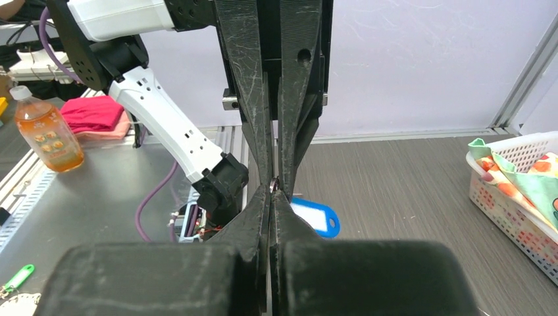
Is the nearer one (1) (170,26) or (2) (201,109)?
(1) (170,26)

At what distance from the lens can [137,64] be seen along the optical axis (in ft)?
1.434

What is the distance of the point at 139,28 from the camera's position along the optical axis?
32.7 centimetres

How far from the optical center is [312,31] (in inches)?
5.92

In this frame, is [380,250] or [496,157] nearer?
[380,250]

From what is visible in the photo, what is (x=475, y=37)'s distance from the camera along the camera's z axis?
657 millimetres

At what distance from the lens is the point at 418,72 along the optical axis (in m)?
0.714

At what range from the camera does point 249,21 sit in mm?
151

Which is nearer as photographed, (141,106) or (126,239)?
(141,106)

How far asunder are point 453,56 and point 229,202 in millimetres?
639

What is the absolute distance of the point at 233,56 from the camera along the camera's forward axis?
0.156m

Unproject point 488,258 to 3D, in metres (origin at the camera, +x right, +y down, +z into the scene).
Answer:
(0.377, 0.171, 0.498)

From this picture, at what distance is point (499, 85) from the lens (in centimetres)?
74.5

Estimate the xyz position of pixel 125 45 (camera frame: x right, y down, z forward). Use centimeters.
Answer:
(-22.4, -17.4, 42.2)

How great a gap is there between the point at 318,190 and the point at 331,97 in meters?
0.272

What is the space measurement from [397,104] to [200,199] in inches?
23.10

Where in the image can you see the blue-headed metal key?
(316, 217)

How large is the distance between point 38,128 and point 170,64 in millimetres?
310
